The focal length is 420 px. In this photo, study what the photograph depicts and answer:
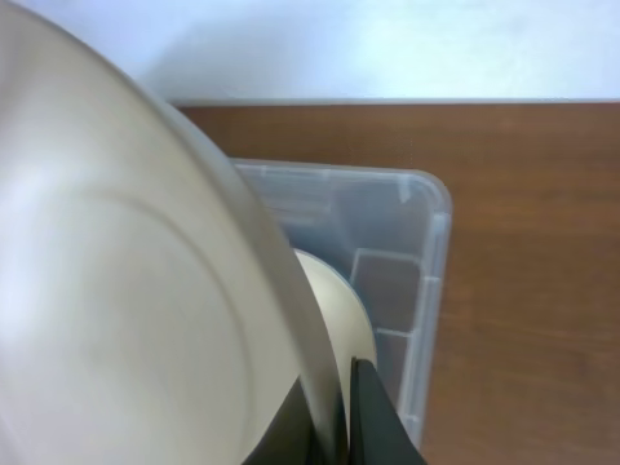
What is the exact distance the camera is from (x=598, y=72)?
0.39 meters

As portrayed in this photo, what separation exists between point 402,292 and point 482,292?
0.07 meters

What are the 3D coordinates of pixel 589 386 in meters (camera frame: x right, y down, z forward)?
(0.218, 0.120, 0.315)

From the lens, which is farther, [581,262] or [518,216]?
[518,216]

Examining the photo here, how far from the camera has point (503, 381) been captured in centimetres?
33.2

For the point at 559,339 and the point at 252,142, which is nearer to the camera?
the point at 559,339

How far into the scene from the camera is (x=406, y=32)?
0.40 metres

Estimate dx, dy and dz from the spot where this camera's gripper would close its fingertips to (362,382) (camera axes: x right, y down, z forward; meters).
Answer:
(0.006, -0.006, -0.015)

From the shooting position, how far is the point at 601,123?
1.288ft

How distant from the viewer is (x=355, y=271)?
0.40 metres

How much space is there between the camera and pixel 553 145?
1.305ft

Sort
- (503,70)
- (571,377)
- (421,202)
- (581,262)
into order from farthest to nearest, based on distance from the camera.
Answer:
(503,70), (581,262), (571,377), (421,202)

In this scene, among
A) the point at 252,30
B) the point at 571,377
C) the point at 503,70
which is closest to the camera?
the point at 571,377

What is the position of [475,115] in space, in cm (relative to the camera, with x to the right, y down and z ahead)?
(17.6, -12.4, 43.4)

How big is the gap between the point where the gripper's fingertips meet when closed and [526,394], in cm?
30.0

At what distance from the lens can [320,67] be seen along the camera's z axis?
1.535 feet

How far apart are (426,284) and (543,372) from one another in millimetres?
164

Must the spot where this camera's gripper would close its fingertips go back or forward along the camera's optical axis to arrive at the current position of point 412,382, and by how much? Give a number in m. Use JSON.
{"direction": "forward", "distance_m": 0.141}

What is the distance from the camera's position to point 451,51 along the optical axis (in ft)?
1.35

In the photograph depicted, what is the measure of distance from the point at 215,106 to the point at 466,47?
30.9 centimetres

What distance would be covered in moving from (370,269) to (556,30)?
0.898 feet

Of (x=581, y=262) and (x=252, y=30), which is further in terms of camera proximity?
(x=252, y=30)

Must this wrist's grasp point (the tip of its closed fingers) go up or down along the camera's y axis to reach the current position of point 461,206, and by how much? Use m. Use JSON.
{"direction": "up", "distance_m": 0.060}

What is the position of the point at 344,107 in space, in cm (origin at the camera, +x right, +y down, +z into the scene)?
(4.0, -14.5, 48.5)

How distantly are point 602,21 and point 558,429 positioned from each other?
340mm

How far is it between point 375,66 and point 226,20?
0.16 meters

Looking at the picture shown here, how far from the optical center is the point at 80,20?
483 mm
